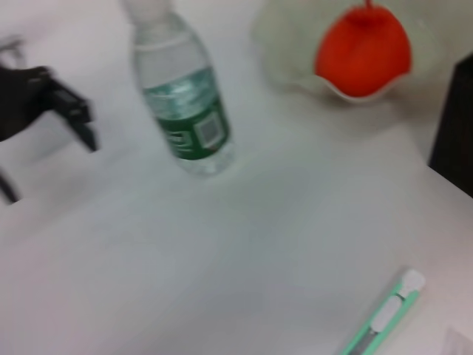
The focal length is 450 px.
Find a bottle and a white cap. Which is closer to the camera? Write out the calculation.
Bottle: at (173, 66), depth: about 31.7 cm
White cap: at (143, 11), depth: about 28.6 cm
Compare the depths: 28.6 < 31.7
Closer: white cap
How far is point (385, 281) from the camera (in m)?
0.33
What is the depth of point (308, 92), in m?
0.44
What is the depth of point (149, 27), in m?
0.30
